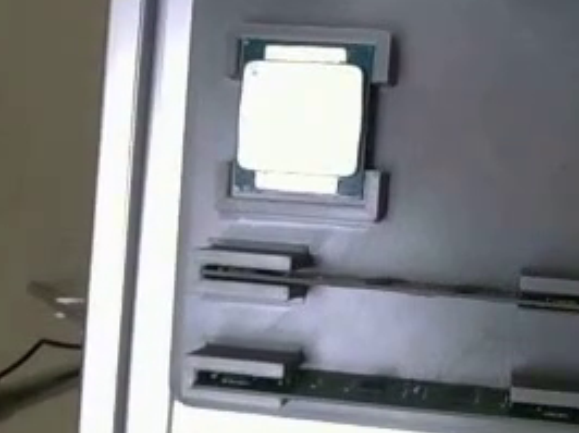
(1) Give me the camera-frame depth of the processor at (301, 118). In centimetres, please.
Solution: About 29 cm from the camera.
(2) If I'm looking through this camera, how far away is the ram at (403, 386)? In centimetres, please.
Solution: That's 29 cm.
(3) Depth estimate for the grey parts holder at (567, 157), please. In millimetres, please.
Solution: It's 283 mm away.
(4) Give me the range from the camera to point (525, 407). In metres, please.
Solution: The depth is 0.27 m.
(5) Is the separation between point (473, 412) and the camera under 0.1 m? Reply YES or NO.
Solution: NO.
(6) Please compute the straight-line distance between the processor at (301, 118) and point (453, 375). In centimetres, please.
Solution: It's about 10 cm.
